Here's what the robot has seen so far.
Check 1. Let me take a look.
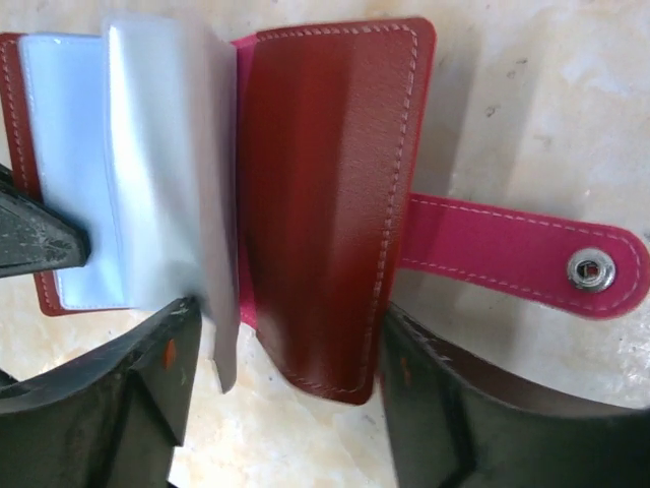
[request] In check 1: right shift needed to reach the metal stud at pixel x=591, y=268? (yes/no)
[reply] yes
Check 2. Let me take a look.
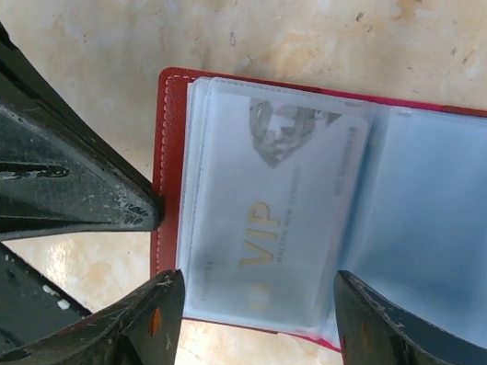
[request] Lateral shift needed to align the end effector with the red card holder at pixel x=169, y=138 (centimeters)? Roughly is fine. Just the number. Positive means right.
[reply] -3
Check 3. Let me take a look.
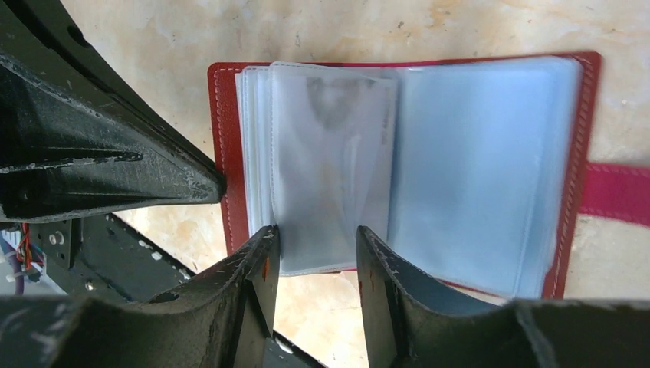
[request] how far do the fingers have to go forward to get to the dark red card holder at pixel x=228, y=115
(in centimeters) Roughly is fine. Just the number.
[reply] 3
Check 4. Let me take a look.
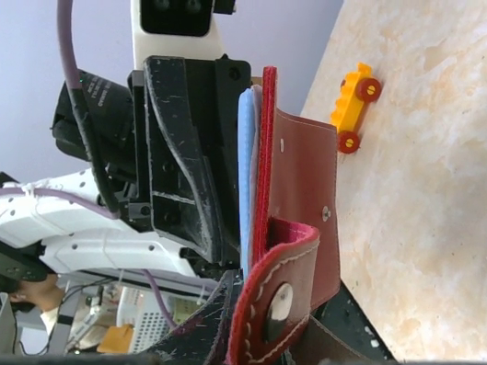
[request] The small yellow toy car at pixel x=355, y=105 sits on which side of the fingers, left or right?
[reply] right
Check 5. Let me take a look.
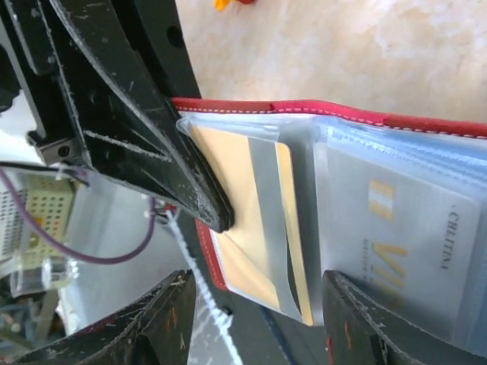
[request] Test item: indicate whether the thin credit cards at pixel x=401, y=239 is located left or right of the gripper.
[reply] right
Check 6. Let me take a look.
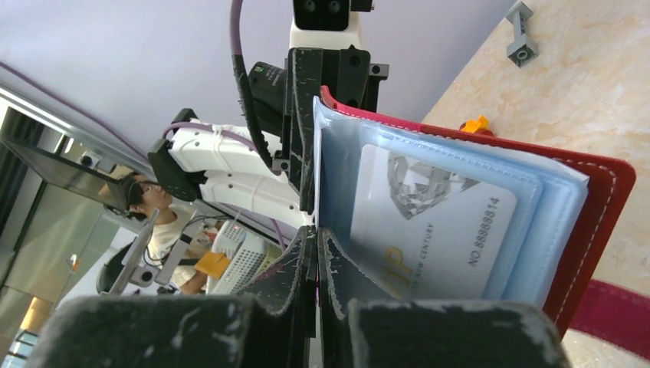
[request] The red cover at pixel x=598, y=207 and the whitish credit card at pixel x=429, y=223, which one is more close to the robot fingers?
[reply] whitish credit card
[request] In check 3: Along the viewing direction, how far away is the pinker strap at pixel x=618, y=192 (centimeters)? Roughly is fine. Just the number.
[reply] 13
